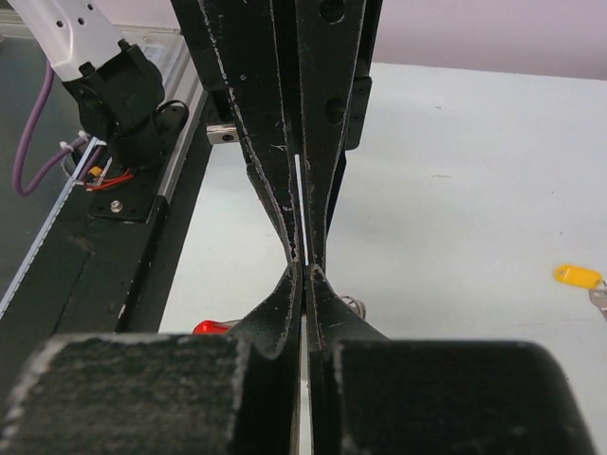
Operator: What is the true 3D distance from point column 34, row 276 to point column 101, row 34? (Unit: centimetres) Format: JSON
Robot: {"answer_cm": 26.2}
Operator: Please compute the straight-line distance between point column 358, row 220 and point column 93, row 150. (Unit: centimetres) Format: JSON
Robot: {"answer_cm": 37.3}
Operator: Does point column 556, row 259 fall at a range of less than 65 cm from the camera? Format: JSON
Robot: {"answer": true}
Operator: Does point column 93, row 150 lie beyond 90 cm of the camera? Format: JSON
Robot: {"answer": false}
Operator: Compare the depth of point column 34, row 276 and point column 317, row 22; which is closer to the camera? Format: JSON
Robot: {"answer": "point column 317, row 22"}
